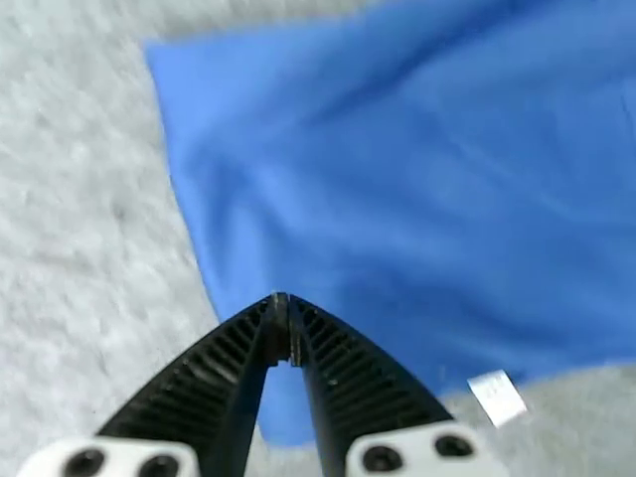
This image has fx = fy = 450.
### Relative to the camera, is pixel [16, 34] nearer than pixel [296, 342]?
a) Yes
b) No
b

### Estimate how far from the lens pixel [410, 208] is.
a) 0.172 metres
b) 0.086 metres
a

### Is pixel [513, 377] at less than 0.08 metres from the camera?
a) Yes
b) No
b

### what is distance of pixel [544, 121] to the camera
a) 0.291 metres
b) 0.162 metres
b

